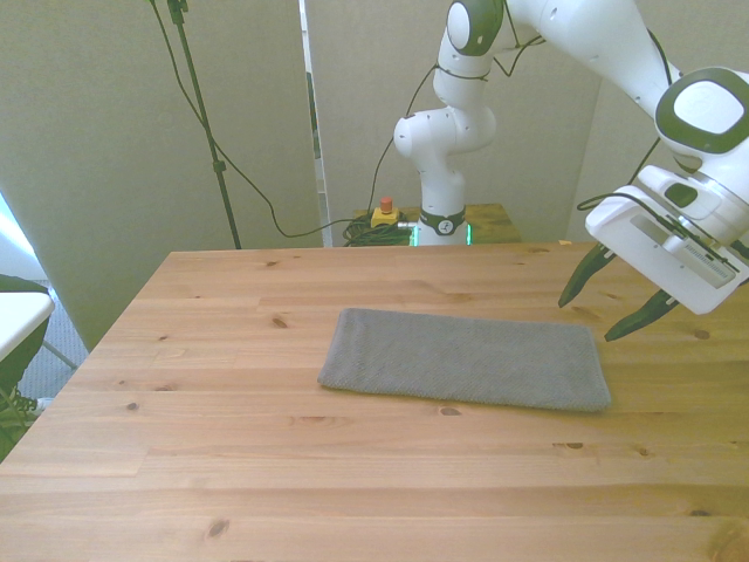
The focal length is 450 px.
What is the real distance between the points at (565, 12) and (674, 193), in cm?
30.7
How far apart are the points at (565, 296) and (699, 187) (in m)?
0.193
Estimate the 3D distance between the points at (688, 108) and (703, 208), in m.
0.118
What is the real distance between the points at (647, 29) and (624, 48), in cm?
3.8
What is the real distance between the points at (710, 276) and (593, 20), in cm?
36.9
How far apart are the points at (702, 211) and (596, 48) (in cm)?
28.6
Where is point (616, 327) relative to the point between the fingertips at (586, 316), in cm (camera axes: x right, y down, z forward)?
4.0, 1.5, 0.0
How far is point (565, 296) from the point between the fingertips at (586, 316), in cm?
4.8
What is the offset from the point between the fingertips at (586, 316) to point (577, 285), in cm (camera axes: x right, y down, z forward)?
-2.6, -4.4, -3.0
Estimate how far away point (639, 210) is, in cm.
53.3
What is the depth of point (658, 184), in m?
0.507
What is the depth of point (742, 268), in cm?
54.4
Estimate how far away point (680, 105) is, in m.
0.522
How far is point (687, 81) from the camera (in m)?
0.522
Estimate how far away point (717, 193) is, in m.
0.498
